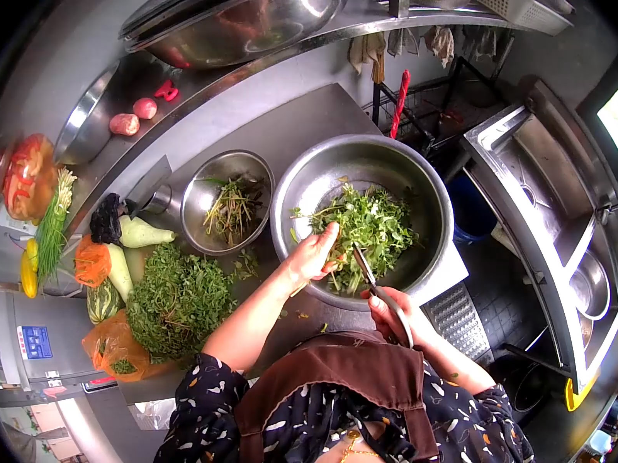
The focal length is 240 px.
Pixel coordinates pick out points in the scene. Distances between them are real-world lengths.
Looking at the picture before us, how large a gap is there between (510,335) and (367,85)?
1805 millimetres

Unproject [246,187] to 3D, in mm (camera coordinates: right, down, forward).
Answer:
(-179, -126, 654)

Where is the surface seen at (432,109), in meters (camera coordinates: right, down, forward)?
(0.649, -0.662, 1.017)

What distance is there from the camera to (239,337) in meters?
0.32

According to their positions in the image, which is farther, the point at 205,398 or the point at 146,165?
the point at 146,165

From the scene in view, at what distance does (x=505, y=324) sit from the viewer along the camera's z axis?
112.5 cm

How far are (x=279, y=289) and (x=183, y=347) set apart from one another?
1.622ft

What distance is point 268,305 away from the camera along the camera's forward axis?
1.098 ft

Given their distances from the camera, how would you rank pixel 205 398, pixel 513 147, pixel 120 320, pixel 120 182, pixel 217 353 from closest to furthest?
1. pixel 205 398
2. pixel 217 353
3. pixel 120 320
4. pixel 120 182
5. pixel 513 147

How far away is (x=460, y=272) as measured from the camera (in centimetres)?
51.2

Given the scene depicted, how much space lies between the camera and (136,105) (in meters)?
0.28

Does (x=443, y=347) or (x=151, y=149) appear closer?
(x=443, y=347)

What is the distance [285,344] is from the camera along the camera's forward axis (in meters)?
0.55

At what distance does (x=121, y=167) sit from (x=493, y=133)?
3.341 feet

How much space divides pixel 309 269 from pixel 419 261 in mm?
308

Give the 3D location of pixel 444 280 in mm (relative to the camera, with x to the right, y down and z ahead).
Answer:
(338, 120, 514)

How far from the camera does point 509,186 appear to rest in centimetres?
52.6

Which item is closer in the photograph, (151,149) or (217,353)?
(217,353)

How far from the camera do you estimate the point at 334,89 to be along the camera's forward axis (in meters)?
0.71

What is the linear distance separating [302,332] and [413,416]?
0.42m

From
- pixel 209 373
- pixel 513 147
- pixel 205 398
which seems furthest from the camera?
pixel 513 147

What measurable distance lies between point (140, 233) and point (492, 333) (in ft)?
6.53

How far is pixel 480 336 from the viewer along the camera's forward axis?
1.14 metres
